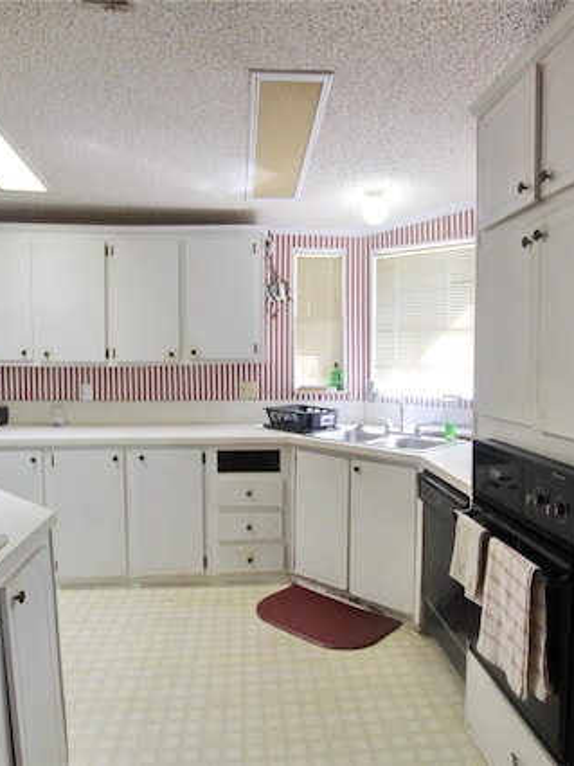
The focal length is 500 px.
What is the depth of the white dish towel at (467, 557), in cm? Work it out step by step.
Endpoints: (472, 517), (465, 597)
Real size ≈ 26.2 cm
Size in the image = √((472 - 465)² + (597 - 517)²) = 80 px
Distance = focal length · real size / size in the image = 500 · 26.2 / 80 = 163.8 cm
